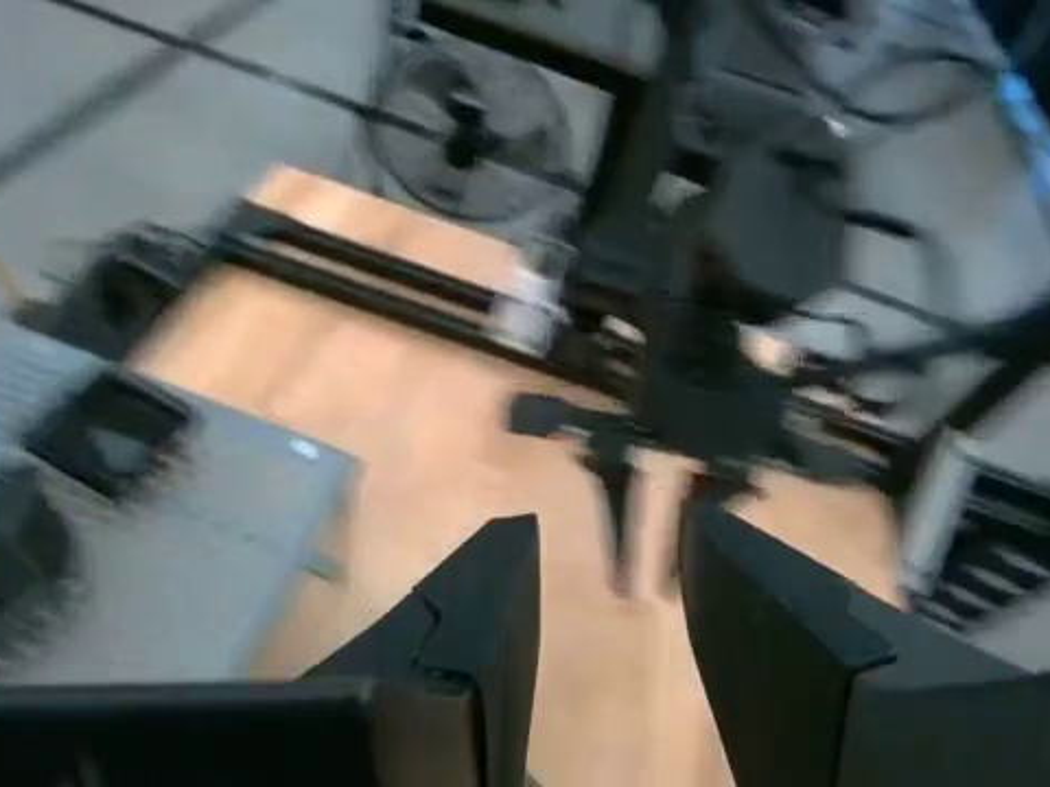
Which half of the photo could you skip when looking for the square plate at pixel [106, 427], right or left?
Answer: right
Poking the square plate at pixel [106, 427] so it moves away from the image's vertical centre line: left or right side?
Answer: right
